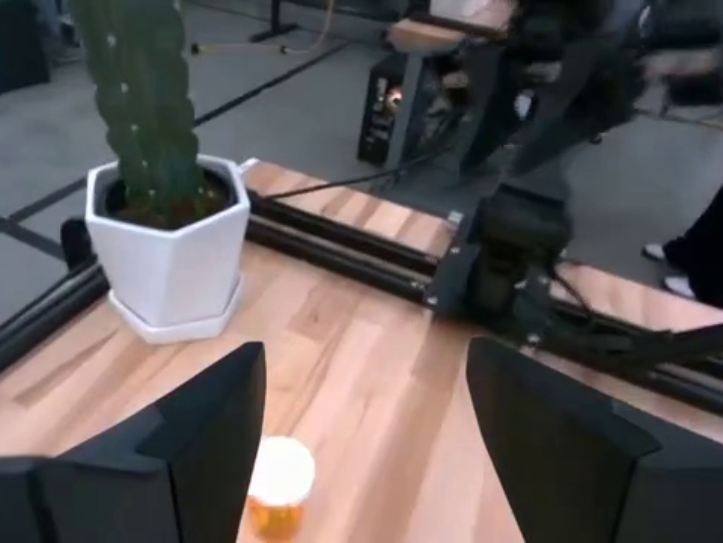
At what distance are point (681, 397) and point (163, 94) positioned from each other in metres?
0.546

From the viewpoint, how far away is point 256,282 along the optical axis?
0.549m

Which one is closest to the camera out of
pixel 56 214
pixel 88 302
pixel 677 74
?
pixel 677 74

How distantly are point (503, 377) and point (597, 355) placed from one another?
19.03 inches

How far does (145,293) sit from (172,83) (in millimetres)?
184

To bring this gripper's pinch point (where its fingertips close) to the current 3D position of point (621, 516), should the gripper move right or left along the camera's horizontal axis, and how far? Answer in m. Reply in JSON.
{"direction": "right", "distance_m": 0.031}

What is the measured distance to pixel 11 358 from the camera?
407 mm

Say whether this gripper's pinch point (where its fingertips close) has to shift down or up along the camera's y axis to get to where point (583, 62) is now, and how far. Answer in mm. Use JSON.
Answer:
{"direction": "up", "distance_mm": 140}

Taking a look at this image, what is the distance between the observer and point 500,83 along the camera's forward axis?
12.88 inches

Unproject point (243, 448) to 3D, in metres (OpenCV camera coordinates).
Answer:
(-0.021, 0.031, 0.085)

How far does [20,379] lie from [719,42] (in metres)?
0.542

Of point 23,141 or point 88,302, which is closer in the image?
point 88,302

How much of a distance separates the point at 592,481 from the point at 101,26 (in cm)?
34.2

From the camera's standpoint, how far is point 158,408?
0.070m

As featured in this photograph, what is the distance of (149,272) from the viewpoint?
39.6 centimetres

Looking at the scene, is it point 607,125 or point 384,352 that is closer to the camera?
point 607,125

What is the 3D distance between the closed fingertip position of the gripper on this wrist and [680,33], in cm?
27.0

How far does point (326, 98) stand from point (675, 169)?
2088 mm

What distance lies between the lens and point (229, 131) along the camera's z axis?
103.59 inches

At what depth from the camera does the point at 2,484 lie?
1.31 inches

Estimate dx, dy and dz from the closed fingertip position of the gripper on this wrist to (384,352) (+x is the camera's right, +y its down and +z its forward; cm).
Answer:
(2.2, 6.1, 38.5)

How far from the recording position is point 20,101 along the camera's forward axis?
109.37 inches

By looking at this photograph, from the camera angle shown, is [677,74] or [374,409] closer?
[677,74]

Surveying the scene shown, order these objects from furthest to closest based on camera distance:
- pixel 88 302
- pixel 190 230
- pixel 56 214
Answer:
1. pixel 56 214
2. pixel 88 302
3. pixel 190 230

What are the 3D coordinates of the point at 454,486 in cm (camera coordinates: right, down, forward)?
(7.3, 17.2, 39.4)

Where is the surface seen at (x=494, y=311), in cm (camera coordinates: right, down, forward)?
(13.9, 4.2, 52.9)

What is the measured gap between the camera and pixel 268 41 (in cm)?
397.3
